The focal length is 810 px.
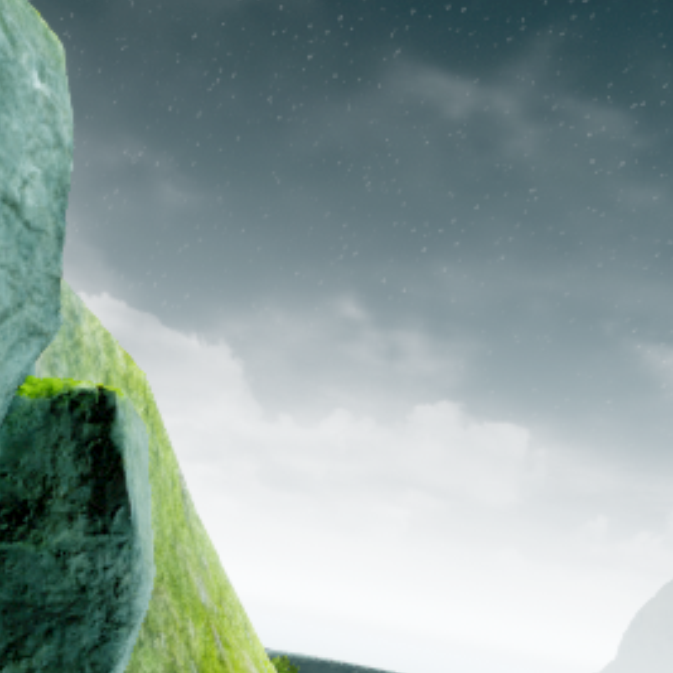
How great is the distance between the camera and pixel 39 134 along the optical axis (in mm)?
4063

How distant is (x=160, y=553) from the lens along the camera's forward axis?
256 inches

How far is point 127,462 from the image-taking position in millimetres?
4327

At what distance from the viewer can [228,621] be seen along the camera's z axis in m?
7.18

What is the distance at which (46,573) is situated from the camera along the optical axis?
388 cm

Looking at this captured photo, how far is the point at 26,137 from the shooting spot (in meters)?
3.98

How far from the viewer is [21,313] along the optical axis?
403 centimetres

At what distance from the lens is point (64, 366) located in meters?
6.63
